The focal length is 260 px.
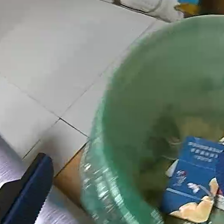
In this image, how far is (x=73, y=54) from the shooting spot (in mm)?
1343

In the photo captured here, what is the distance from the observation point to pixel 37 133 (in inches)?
43.20

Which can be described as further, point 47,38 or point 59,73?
point 47,38

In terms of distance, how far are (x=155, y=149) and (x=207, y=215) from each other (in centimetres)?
10.3

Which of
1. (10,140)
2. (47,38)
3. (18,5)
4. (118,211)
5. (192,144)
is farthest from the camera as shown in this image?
(18,5)

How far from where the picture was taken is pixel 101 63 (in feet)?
4.19

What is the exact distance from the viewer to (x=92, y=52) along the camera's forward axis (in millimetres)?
1329

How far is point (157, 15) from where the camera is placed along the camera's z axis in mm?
1408

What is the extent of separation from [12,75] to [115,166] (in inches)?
50.71

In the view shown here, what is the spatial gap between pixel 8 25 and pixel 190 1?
47.62 inches

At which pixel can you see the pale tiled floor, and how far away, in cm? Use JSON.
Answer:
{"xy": [34, 42], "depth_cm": 144.7}

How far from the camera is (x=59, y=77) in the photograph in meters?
1.26

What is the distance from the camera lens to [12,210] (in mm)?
75

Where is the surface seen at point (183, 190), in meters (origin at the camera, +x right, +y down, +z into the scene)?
(0.078, 0.089, 0.269)

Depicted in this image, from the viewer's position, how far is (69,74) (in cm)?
126.4

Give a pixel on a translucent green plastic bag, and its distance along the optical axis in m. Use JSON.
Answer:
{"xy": [117, 108], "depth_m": 0.213}

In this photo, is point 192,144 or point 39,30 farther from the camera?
point 39,30

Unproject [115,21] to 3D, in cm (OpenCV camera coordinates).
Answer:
(1.3, -53.4, 145.6)

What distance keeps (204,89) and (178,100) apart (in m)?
0.04
